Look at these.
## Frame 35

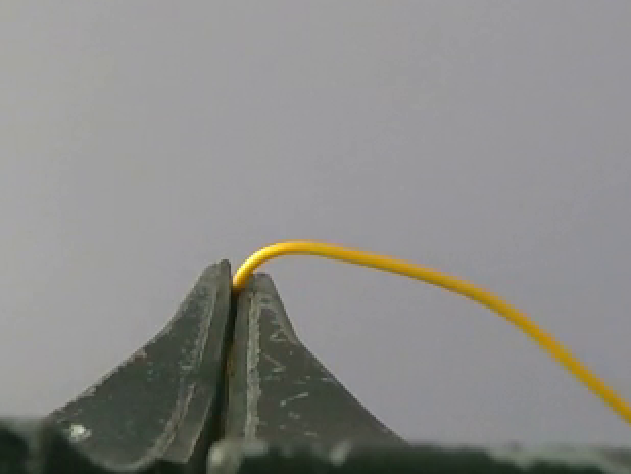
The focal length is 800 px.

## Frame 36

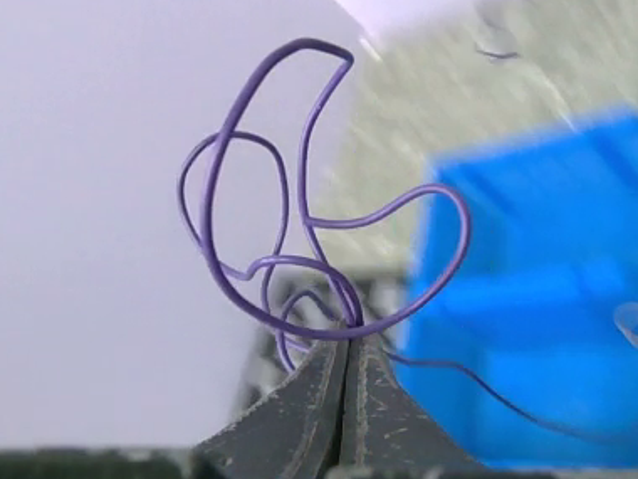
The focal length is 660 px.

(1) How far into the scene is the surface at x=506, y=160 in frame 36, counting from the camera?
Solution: 609 mm
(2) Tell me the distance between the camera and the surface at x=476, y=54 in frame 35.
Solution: 680 mm
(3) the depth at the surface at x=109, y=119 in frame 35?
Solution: 646 mm
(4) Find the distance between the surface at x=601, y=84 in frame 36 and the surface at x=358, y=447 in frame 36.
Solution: 719 mm
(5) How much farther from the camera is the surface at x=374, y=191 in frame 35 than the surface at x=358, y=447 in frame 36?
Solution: 593 mm
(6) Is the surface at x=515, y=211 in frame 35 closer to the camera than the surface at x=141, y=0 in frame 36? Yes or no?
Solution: yes
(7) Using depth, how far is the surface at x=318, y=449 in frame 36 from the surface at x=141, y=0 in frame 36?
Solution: 837 mm
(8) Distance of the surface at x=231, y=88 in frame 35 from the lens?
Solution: 657 mm
